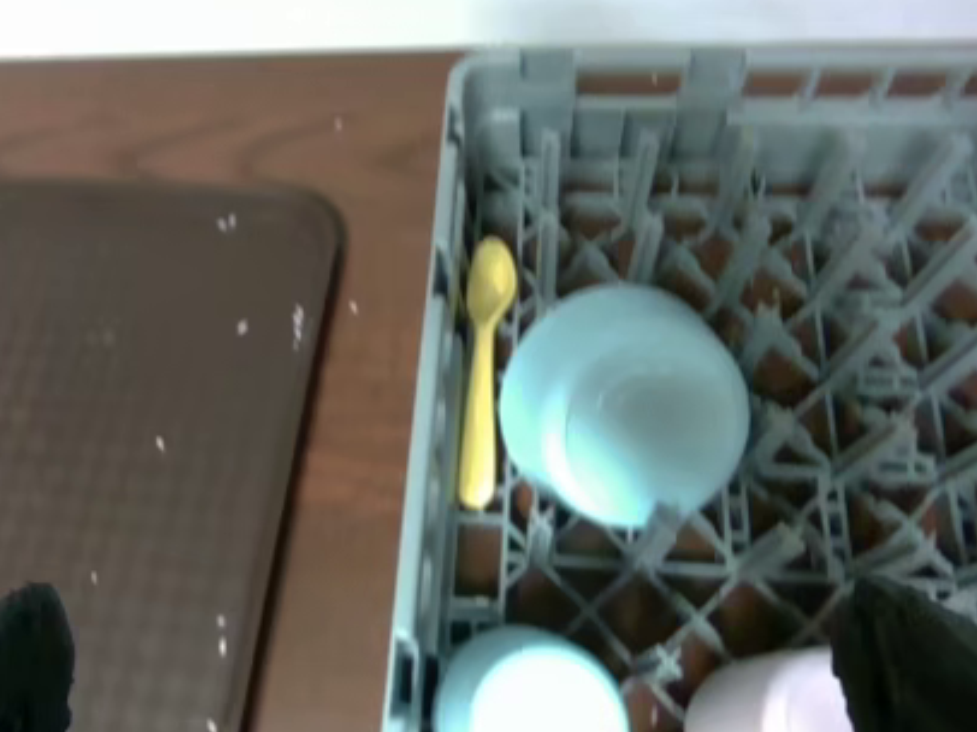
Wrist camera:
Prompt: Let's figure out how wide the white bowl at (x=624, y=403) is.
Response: 114mm

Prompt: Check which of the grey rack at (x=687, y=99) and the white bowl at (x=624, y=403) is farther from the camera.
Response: the grey rack

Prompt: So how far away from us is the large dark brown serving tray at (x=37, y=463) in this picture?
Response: 471mm

